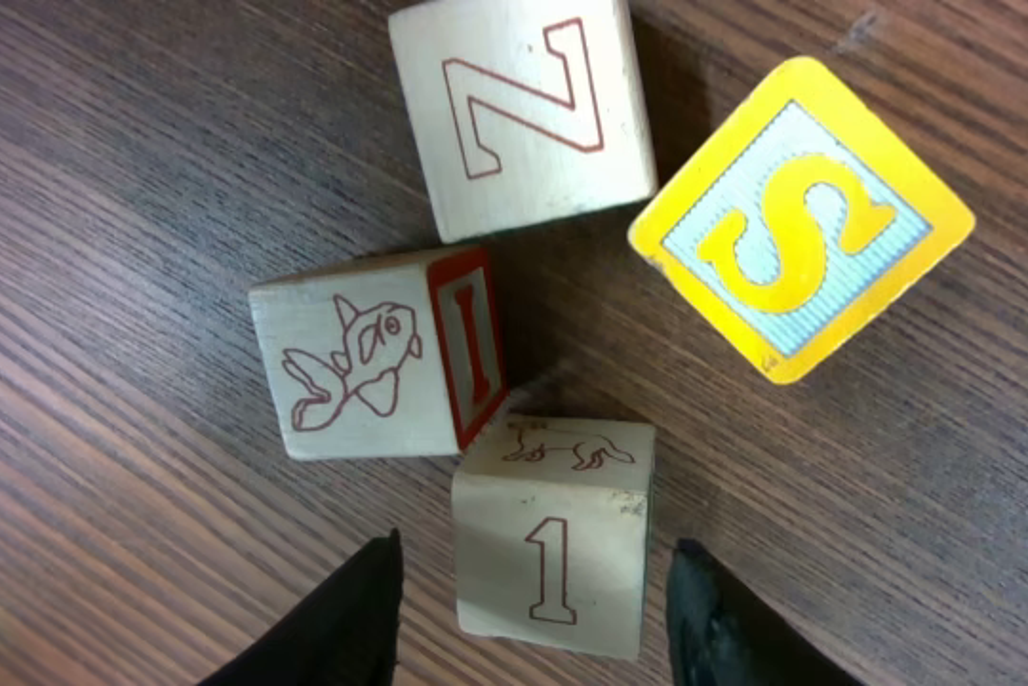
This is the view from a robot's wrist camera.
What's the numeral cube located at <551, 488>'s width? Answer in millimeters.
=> About 29mm across.
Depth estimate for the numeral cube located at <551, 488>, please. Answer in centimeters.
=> Maybe 9.1cm.
